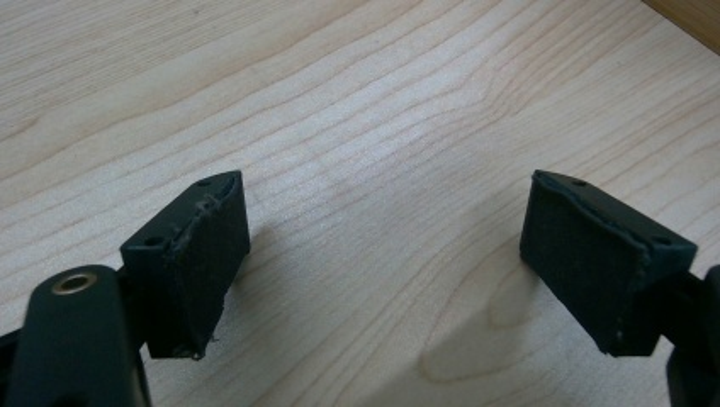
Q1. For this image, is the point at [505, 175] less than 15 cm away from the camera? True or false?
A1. True

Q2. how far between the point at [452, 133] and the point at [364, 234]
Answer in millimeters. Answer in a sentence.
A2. The 3D distance between the point at [452, 133] and the point at [364, 234] comes to 44 mm.

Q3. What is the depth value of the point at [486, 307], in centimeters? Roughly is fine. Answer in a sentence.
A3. From the lens, the point at [486, 307] is about 9 cm away.

